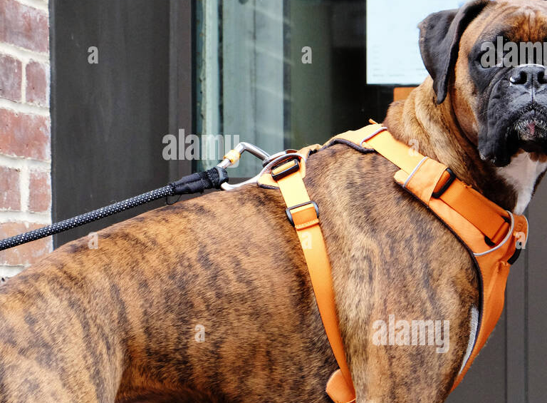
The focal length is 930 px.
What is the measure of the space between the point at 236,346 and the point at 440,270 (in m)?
0.53

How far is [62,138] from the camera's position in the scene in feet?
11.5

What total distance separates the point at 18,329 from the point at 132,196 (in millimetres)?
1527

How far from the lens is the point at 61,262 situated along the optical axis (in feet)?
7.41

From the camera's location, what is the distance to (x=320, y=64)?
12.0 ft

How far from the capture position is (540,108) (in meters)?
2.27

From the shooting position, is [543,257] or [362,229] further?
[543,257]

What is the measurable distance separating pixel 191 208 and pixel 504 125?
81 centimetres

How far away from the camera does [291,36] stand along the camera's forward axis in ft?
12.1

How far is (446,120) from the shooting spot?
2.42m

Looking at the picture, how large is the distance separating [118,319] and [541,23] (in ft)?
4.22

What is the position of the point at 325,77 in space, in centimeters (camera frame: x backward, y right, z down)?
(-366, 20, -49)

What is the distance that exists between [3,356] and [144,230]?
514mm

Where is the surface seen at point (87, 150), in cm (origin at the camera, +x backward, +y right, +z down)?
(-354, -71, -19)

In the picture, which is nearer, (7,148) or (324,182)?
(324,182)

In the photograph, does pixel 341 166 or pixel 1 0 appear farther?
pixel 1 0

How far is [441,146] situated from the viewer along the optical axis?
2403mm

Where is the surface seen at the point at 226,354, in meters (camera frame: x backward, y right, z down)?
(-2.31, -0.12, 0.38)

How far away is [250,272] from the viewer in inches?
92.2

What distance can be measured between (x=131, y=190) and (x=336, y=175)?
1.31 m

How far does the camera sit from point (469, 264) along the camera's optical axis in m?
2.31
